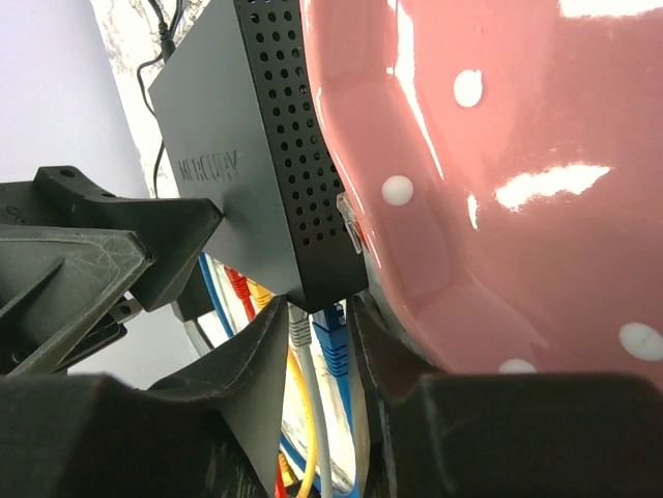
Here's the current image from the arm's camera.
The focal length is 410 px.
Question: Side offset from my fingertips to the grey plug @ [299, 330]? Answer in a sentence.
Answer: The sideways correction needed to align the end effector with the grey plug @ [299, 330] is 7 mm left.

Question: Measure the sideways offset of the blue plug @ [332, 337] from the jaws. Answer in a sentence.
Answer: The side-to-side move that centers the gripper on the blue plug @ [332, 337] is 5 mm right.

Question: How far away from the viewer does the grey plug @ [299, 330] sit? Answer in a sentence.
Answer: The camera sees the grey plug @ [299, 330] at a depth of 156 mm.

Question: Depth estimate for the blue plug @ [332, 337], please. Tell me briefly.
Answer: The blue plug @ [332, 337] sits 146 mm from the camera.

